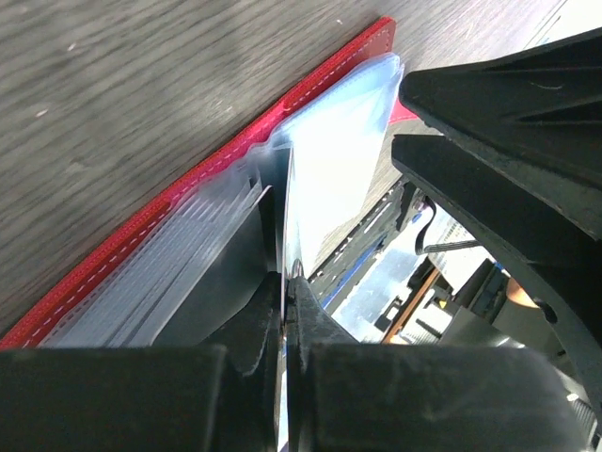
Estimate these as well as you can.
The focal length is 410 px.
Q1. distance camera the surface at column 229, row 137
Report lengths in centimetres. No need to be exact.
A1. Around 11 centimetres

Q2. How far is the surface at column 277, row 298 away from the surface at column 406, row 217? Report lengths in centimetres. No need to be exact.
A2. Around 27 centimetres

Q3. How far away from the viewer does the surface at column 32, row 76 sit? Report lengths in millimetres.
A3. Around 60 millimetres

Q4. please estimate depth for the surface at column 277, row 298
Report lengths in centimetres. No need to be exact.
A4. Around 11 centimetres

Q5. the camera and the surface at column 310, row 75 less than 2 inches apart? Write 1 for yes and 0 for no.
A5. 0

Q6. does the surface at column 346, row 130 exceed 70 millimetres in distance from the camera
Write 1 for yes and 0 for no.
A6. 1

